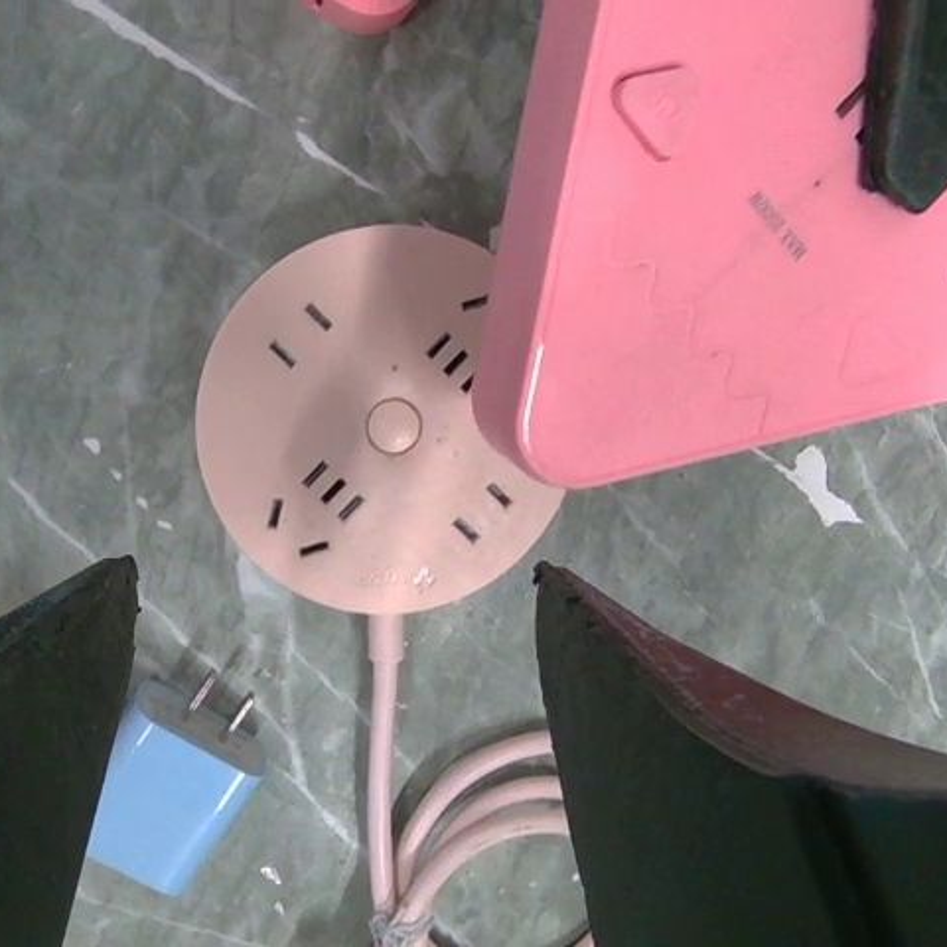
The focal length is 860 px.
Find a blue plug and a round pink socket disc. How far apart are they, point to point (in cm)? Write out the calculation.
Blue plug: at (188, 764), depth: about 22.8 cm
Round pink socket disc: at (373, 504), depth: about 22.1 cm
Gap in the image plane: about 8.6 cm
Depth gap = 22.8 - 22.1 = 0.7 cm
Straight-line distance = sqrt(gap in the image plane^2 + depth gap^2) = sqrt(8.6^2 + 0.7^2) = 8.6 cm
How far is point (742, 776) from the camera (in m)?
0.067
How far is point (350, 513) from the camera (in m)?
0.221
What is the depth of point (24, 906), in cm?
10.2
